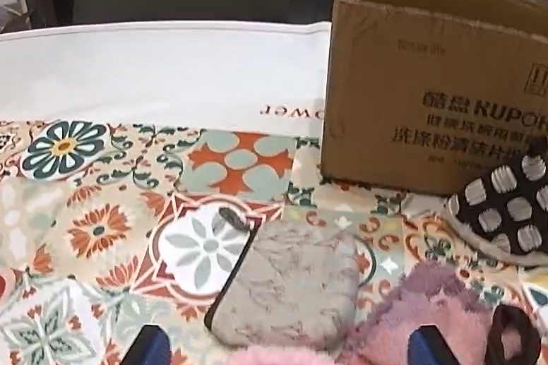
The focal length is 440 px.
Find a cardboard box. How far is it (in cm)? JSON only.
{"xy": [448, 73], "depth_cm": 26.4}
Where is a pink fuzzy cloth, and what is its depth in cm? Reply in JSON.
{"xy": [433, 294], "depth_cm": 26.8}
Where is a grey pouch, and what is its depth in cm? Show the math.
Location: (292, 287)
Edge pixels: (228, 278), (355, 297)
Span in the image = sqrt((355 - 228)^2 + (297 - 278)^2) = 128 px
Actual span ≈ 8.1 cm
Distance = focal length * actual span / span in the image = 440 * 8.1 / 128 = 27.8 cm
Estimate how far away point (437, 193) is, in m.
0.341
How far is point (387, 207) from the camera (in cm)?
33.5
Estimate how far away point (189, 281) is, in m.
0.283
